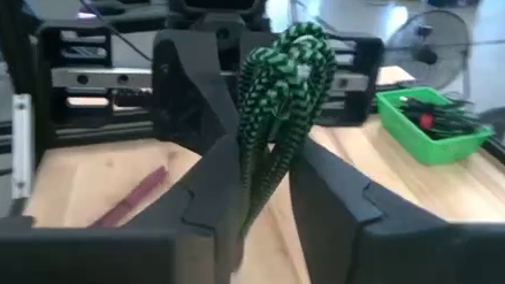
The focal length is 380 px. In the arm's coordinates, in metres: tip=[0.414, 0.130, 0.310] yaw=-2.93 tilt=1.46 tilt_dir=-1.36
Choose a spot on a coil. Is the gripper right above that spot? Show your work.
Coil: pixel (258, 151)
Where the gripper would land: (266, 150)
Error right in the image: about -0.003 m
Error up in the image: about -0.009 m
Image right, in the arm's axes = (cos(yaw), sin(yaw)) = (cos(-2.93), sin(-2.93)) = (-0.978, -0.210)
Image up, in the arm's axes = (-sin(yaw), cos(yaw)) = (0.210, -0.978)
Move = error right * image right + error up * image up = -0.003 * (-0.978, -0.210) + (-0.009) * (0.210, -0.978) = (0.001, 0.009) m
Target = tip + move = (0.414, 0.130) + (0.001, 0.009) = (0.415, 0.139) m
Length of the move = sqrt(0.001^2 + 0.009^2) = 0.009 m
Lined up (within 0.02 m)? 0.009 < 0.02, so yes
